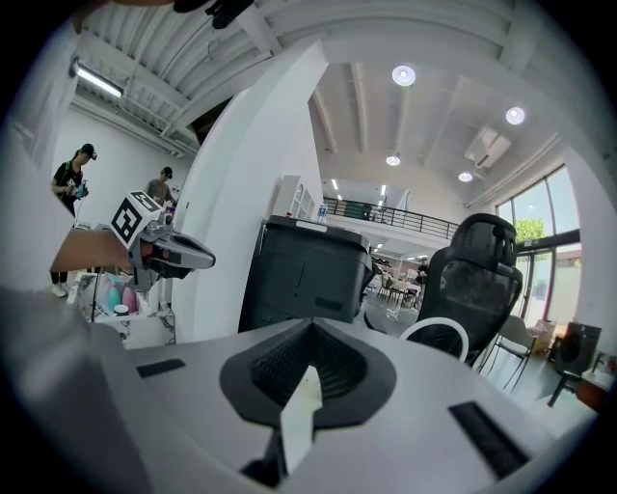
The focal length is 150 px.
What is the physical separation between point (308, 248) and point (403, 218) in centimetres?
610.8

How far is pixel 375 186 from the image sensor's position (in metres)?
5.64

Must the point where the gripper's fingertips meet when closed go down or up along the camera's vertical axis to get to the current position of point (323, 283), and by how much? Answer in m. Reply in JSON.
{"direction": "down", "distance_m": 0.102}

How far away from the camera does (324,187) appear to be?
6.67 meters

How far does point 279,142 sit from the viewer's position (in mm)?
588

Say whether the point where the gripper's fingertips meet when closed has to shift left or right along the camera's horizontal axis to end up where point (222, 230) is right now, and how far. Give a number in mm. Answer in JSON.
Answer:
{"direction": "left", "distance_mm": 300}

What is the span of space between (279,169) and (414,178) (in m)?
6.43

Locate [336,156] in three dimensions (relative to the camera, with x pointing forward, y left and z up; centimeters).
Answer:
(582.5, -115.0, 402.6)

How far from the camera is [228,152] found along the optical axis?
426 millimetres

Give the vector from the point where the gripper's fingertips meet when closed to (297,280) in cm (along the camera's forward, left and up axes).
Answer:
(52.5, 5.3, -9.3)

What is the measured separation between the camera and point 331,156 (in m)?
5.92

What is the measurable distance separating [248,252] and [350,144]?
6518 millimetres

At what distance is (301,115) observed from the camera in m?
0.67

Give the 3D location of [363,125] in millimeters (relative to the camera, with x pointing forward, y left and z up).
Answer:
(4102, -1867, 4289)

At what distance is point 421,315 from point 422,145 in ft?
20.19

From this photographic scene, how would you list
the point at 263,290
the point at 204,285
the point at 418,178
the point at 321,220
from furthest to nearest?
the point at 418,178
the point at 321,220
the point at 263,290
the point at 204,285

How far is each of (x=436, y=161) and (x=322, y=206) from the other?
20.251 ft

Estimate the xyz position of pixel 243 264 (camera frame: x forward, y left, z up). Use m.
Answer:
(0.590, 0.291, -0.076)

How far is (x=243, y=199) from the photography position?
50.7 cm

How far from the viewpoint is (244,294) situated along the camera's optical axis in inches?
27.13

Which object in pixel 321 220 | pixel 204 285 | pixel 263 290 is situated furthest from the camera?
pixel 321 220

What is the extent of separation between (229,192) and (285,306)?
51.9 centimetres

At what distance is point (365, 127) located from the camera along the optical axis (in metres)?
4.17

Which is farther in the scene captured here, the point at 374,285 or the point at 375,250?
the point at 375,250

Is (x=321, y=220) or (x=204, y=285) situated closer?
(x=204, y=285)

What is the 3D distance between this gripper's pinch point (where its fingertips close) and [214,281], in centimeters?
50.6

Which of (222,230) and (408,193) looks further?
(408,193)
